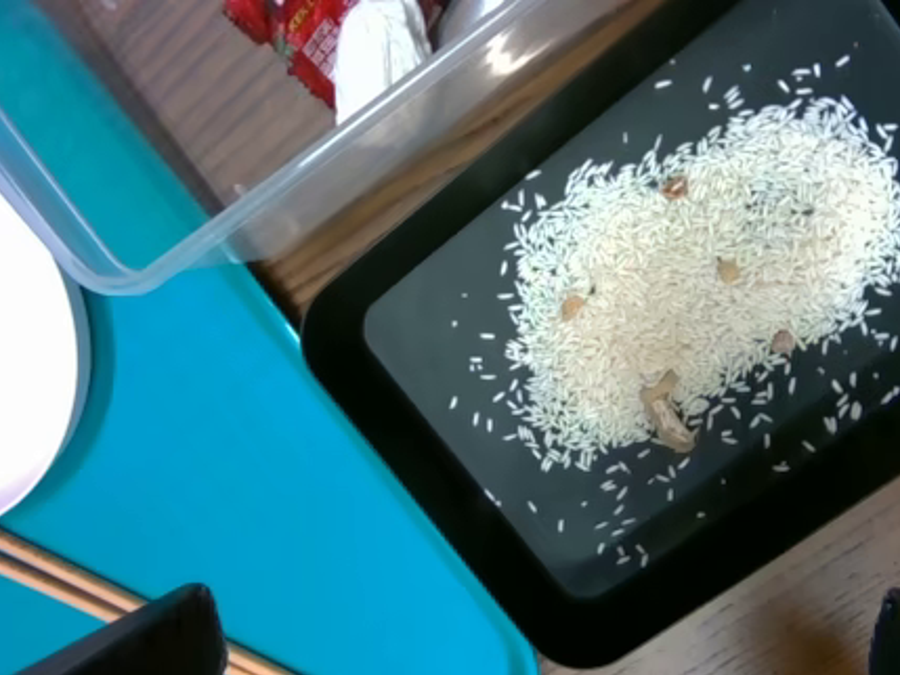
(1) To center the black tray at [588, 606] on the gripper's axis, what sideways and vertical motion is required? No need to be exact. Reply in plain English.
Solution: Go 2 centimetres right and 15 centimetres down.
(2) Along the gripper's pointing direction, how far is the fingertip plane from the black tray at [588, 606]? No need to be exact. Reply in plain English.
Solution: That'd be 17 centimetres.
